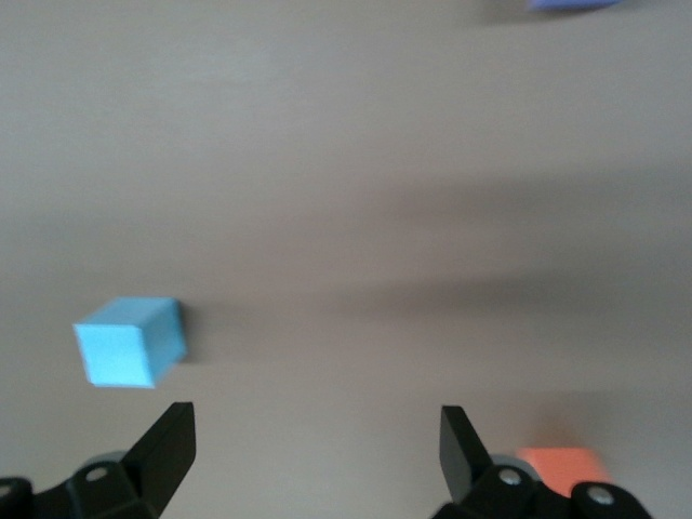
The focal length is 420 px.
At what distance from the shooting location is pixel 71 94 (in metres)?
0.353

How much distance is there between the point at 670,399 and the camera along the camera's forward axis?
383 millimetres

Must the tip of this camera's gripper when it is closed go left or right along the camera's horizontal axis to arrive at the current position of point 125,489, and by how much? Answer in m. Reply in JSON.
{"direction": "left", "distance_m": 0.044}

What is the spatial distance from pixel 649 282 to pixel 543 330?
94mm

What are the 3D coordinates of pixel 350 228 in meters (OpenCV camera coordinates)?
(0.002, -0.028, 0.365)

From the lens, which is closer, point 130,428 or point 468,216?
point 468,216

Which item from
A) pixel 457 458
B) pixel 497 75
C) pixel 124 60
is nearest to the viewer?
pixel 457 458

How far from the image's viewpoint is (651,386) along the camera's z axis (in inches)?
15.00

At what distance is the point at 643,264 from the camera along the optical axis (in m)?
0.347

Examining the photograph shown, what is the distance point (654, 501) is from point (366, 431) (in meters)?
0.299

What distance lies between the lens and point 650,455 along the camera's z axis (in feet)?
1.326

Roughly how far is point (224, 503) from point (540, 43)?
0.554m

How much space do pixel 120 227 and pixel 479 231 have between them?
325 mm

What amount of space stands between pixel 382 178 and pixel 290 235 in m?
0.095

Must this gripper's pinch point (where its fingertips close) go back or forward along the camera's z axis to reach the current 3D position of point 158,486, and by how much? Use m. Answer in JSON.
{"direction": "back", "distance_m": 0.043}

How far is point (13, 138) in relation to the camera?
37.1cm

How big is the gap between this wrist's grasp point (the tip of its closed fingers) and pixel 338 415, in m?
0.281

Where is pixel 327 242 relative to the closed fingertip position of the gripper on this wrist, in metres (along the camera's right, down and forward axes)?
(-0.008, -0.076, 0.207)

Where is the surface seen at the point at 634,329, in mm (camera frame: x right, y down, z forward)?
(252, 60, 366)

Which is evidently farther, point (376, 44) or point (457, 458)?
point (376, 44)

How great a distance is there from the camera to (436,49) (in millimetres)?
314

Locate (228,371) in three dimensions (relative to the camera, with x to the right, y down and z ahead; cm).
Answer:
(-12.2, 11.2, 42.5)

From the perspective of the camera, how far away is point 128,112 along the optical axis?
1.158 feet

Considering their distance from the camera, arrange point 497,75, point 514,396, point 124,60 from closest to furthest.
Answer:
point 497,75 → point 124,60 → point 514,396

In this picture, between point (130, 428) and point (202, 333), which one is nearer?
point (202, 333)

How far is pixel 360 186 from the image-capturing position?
35.2cm

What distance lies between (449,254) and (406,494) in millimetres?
275
